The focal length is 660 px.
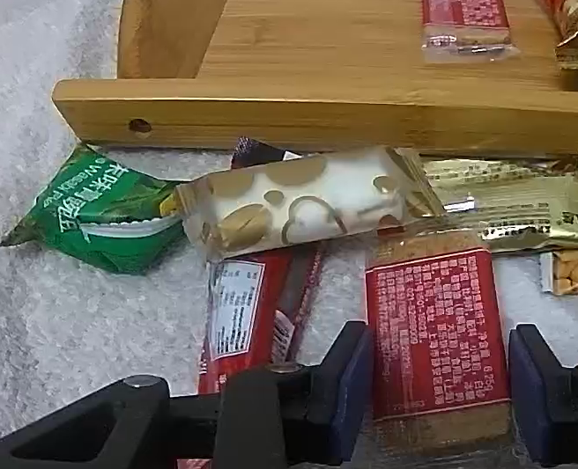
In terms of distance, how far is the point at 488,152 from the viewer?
210mm

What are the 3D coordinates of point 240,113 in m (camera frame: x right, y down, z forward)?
(-0.016, -0.038, 0.210)

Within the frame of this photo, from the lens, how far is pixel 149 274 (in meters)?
0.203

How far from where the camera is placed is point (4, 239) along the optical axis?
20.9 cm

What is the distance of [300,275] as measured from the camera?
0.188 meters

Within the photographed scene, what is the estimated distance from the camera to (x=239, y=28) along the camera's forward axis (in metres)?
0.267

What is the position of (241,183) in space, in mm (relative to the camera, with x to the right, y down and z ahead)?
(-13, -13, 176)

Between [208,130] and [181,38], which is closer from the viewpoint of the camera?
[208,130]

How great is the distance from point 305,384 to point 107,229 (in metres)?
0.101

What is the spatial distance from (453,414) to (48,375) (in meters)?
0.117

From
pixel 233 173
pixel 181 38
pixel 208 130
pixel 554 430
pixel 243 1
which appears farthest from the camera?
pixel 243 1

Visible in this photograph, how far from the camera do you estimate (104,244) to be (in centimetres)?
19.0

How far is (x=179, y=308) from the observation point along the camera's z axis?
195mm

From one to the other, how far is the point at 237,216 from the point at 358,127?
0.058 metres

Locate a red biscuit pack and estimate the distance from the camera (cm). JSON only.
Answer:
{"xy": [465, 18], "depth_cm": 25.1}

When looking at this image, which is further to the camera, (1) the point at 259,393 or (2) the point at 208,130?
(2) the point at 208,130

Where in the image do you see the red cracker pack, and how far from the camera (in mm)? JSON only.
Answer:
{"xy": [437, 339], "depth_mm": 149}

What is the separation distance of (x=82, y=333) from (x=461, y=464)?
0.375 feet

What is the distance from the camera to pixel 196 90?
0.688 feet
